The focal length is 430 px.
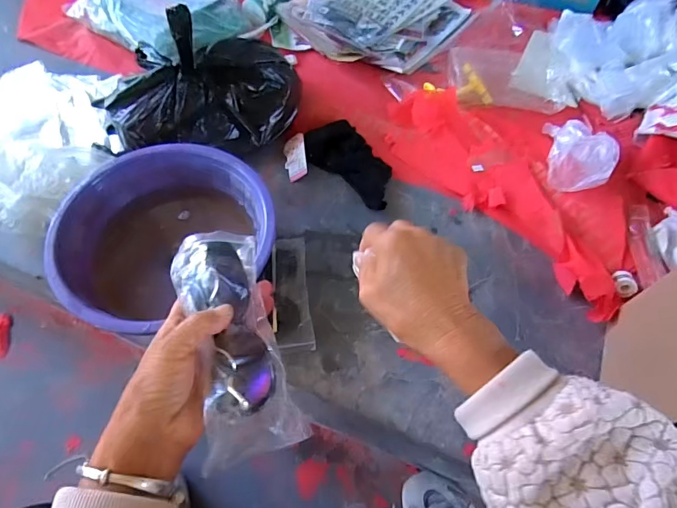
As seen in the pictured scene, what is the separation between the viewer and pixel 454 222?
72.4 centimetres

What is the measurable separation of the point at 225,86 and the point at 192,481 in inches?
24.91

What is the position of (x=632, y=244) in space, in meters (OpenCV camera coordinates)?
(0.472, -0.015, 0.698)

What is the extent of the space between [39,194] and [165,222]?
0.574 ft

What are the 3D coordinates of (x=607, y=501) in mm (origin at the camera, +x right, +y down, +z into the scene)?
(144, 133, 232)

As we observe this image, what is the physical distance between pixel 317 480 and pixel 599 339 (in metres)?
0.48

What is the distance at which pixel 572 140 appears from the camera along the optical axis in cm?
72.5

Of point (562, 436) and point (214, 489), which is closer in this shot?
point (562, 436)

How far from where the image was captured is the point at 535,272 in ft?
2.26

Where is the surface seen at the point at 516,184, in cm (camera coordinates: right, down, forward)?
(30.2, -11.7, 73.7)

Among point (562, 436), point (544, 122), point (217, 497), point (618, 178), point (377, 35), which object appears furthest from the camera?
point (377, 35)

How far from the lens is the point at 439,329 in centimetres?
28.8

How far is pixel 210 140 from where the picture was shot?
749 millimetres

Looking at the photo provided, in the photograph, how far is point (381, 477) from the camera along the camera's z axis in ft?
2.27

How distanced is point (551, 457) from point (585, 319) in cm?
47.4

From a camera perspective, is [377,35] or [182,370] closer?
[182,370]

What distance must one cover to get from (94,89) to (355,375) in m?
0.78

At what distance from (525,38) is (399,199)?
54.9 cm

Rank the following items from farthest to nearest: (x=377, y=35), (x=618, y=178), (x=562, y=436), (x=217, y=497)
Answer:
(x=377, y=35) → (x=618, y=178) → (x=217, y=497) → (x=562, y=436)

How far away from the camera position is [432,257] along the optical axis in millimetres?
311

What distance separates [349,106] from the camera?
852 millimetres

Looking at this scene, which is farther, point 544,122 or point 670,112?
point 544,122

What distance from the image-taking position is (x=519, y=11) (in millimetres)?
973
